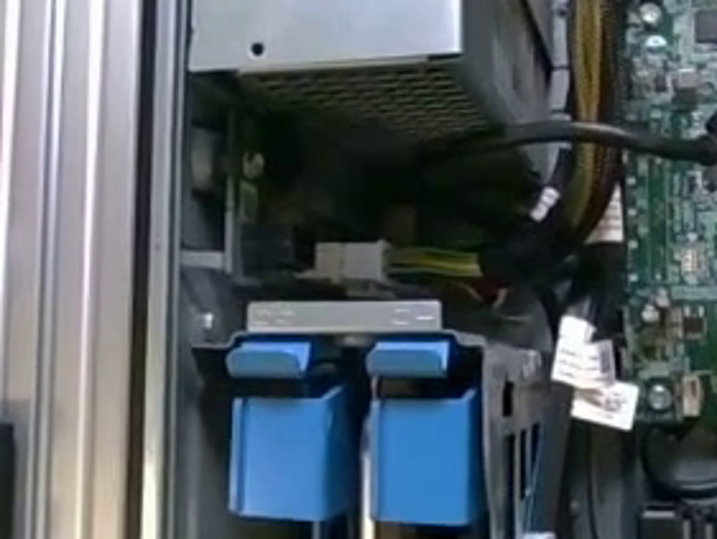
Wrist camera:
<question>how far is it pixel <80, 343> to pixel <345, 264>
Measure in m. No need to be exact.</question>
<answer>0.18m</answer>
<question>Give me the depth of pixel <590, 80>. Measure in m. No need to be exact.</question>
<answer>0.27m</answer>
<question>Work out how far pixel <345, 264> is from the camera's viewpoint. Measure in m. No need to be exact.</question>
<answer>0.28m</answer>
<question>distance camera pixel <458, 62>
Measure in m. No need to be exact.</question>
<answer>0.21m</answer>
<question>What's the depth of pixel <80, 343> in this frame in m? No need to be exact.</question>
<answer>0.42m</answer>
